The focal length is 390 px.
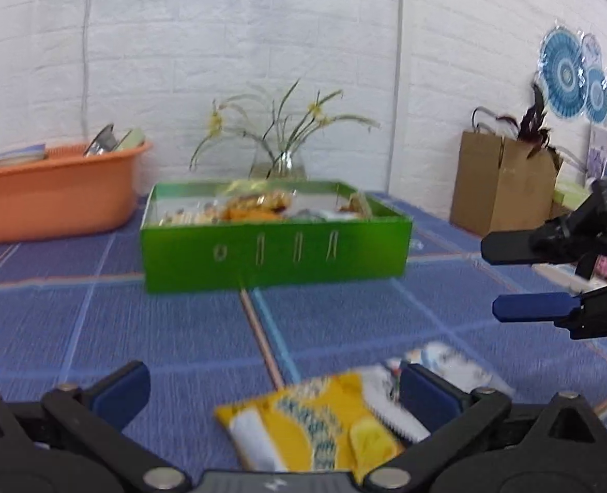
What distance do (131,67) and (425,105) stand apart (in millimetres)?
640

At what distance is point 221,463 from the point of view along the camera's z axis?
176 mm

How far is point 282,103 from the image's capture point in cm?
70.4

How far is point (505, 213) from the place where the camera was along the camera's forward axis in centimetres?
82.7

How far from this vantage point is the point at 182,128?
69.4cm

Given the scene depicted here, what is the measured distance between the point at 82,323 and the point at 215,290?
128 mm

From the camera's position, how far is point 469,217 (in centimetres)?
88.8

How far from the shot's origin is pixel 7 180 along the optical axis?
1.279 ft

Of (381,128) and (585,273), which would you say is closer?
(585,273)

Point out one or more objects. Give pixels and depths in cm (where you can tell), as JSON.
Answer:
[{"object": "orange tub", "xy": [50, 193], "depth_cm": 42.3}, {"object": "yellow snack packet", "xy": [308, 430]}, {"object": "green box", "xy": [277, 255], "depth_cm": 36.0}, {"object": "brown paper bag", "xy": [500, 187], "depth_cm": 79.7}, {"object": "white packet", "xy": [453, 368]}, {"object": "blue checked tablecloth", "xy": [60, 311], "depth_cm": 29.3}]

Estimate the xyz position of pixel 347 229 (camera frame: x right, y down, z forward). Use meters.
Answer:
(0.042, -0.016, 0.372)

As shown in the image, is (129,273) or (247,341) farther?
(129,273)

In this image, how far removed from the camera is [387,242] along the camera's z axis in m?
0.39

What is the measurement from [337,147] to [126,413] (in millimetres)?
762

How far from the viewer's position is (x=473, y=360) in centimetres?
27.6

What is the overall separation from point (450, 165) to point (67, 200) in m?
0.84

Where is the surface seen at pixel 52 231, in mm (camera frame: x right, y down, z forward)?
(-345, -26, 452)

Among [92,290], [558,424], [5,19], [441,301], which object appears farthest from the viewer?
[5,19]
